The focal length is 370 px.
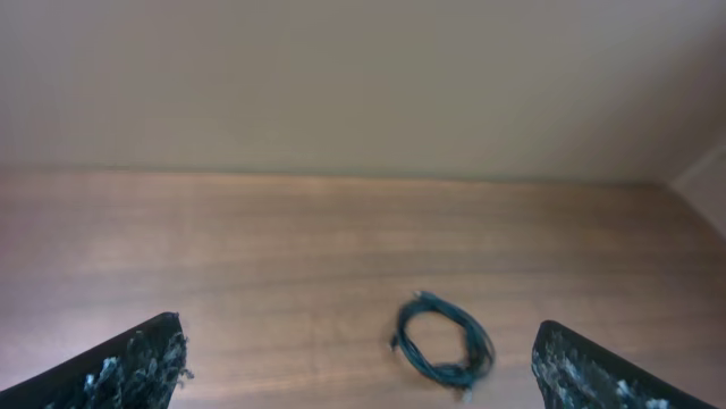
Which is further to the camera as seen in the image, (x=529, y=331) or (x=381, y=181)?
(x=381, y=181)

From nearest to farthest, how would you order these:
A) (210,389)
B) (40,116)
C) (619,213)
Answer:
(210,389)
(40,116)
(619,213)

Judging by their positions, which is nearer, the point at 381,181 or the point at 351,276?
the point at 351,276

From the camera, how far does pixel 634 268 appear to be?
70.8cm

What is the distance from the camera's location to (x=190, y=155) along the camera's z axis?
642 millimetres

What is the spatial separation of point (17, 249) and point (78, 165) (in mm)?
172

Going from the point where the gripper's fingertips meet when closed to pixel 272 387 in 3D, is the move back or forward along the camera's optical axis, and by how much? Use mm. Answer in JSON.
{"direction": "forward", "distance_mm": 349}

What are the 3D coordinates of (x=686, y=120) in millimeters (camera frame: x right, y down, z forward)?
(700, -183, 787)

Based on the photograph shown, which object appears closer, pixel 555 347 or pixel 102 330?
pixel 555 347

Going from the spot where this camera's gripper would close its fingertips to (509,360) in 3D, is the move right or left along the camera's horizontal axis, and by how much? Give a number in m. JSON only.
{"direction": "right", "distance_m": 0.212}

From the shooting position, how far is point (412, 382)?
48.0 cm

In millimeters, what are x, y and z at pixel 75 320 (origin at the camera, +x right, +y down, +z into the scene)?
(-359, 144, 454)

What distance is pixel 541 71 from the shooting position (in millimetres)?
633

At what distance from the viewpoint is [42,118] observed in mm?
548

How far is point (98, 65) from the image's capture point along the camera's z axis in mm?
505

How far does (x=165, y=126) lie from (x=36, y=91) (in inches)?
6.48

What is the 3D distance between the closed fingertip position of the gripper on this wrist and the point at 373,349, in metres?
0.438

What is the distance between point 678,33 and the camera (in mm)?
622

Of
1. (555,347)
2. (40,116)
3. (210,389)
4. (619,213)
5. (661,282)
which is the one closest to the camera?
(555,347)

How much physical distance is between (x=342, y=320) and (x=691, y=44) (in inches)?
30.18

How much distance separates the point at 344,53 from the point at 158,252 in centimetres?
40.5

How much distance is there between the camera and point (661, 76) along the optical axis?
2.251ft

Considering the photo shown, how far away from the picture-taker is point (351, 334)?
0.509 m

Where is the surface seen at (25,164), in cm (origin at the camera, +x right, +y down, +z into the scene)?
(-55.6, -6.8, 59.8)

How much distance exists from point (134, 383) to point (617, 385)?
0.095 m

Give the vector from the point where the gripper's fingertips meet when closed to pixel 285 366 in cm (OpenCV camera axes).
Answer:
(-9.8, 17.0, 37.0)

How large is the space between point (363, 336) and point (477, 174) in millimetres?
459
